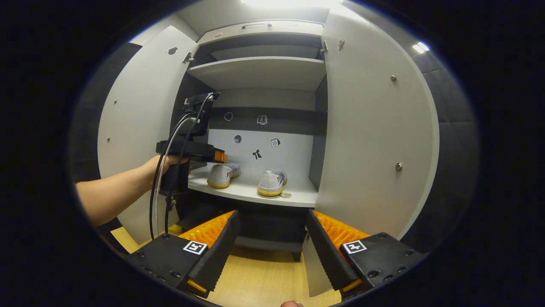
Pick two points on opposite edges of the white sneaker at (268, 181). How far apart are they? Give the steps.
Physical span ≈ 6.5 cm
Opposite edges: (260, 179), (283, 186)
Apparent span = √((283 - 260)² + (186 - 179)²) = 24 px
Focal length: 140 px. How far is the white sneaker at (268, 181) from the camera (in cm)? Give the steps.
Depth = focal length × physical span / apparent span = 140 × 6.5 / 24 = 37.9 cm
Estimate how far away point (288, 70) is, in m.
0.380
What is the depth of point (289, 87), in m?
0.531
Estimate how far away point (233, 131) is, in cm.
59.1
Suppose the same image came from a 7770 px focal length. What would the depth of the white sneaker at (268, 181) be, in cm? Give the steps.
Depth = focal length × physical span / apparent span = 7770 × 6.5 / 24 = 2104.4 cm
